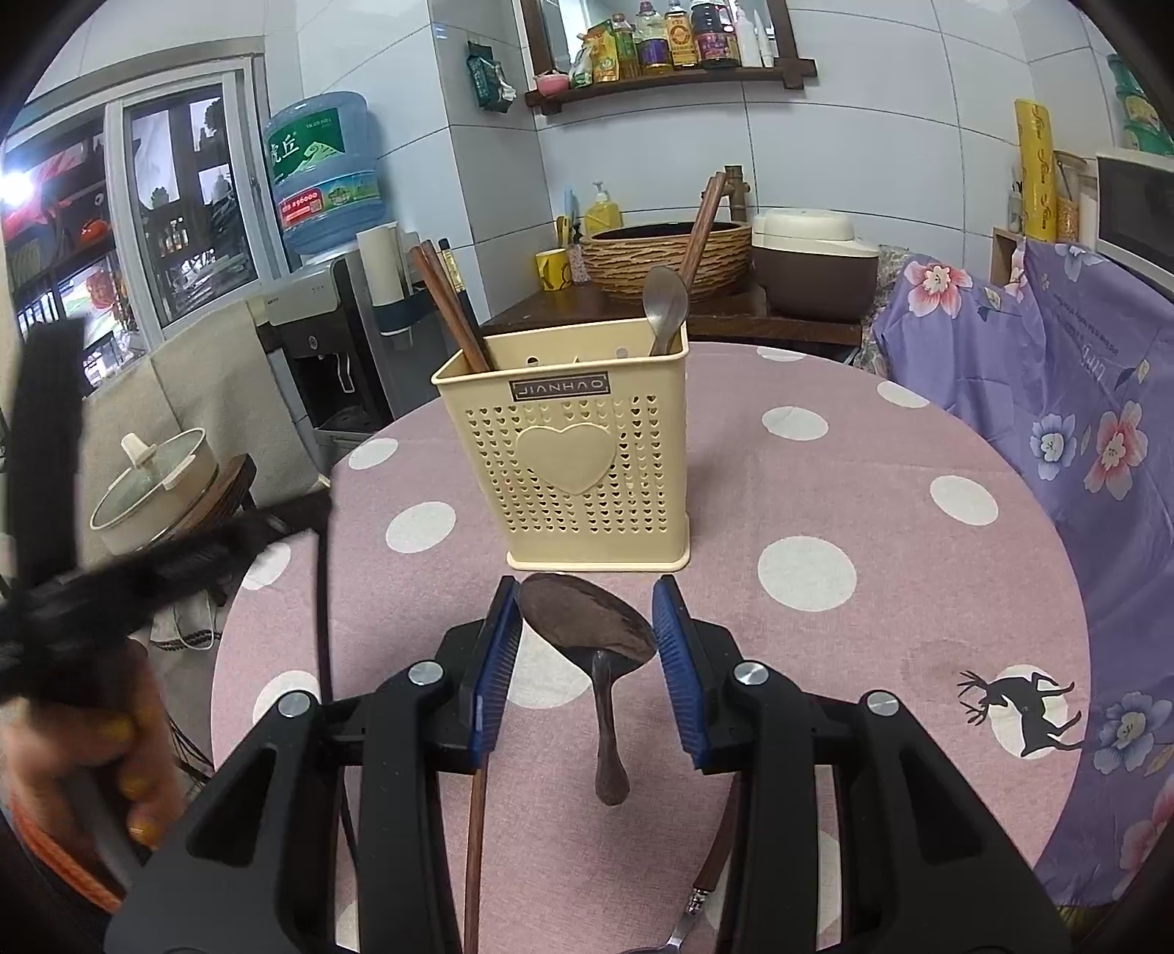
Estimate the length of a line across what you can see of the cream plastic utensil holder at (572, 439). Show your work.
True span ~ 13.0 cm
Edge pixels: (463, 446), (684, 444)
Span in the image = sqrt((684 - 463)**2 + (446 - 444)**2) = 221 px
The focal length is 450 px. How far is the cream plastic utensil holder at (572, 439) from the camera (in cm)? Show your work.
Depth = focal length * true span / span in the image = 450 * 13.0 / 221 = 26.5 cm
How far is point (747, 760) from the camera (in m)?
0.062
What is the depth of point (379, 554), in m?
0.363
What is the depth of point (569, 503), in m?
0.280
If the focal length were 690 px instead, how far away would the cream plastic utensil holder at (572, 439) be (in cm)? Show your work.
Depth = focal length * true span / span in the image = 690 * 13.0 / 221 = 40.6 cm
